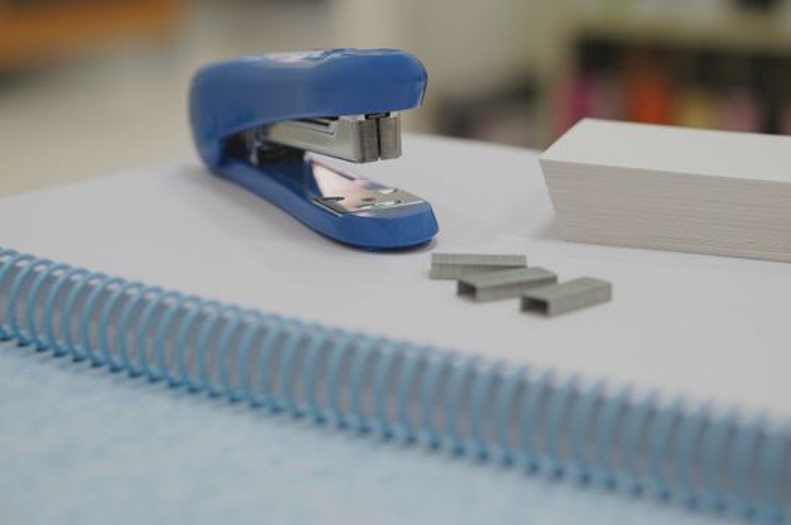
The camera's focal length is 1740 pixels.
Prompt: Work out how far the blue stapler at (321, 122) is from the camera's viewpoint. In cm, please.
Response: That's 49.7 centimetres.

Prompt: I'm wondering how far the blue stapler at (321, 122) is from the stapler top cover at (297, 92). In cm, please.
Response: Somewhere around 1.2 centimetres.

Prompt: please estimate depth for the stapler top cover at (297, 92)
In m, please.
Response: The camera is 0.491 metres from the stapler top cover at (297, 92).

